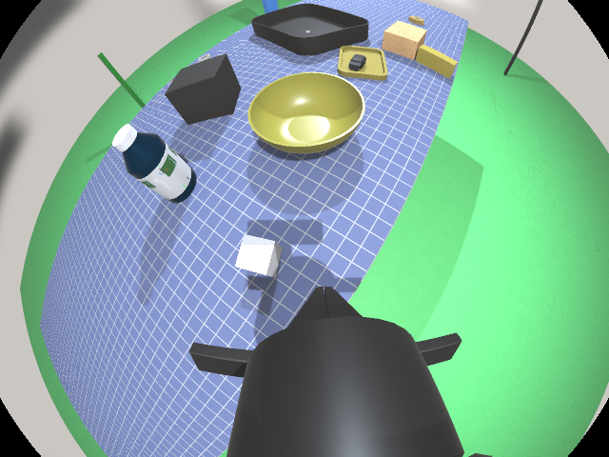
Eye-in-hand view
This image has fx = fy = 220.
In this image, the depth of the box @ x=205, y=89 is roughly 257 millimetres.
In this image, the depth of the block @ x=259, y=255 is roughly 205 millimetres.
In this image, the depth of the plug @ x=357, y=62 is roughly 303 millimetres.
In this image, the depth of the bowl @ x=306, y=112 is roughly 291 millimetres.
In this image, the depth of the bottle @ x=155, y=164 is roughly 200 millimetres.
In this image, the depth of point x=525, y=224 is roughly 925 millimetres.
